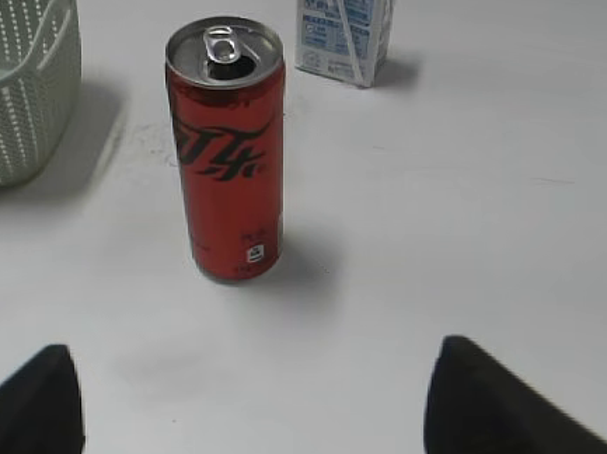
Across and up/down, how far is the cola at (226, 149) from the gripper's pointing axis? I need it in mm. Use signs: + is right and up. -11, -21
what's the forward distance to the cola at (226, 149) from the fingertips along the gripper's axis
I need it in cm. 23.4
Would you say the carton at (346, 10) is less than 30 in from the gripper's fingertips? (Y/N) Y
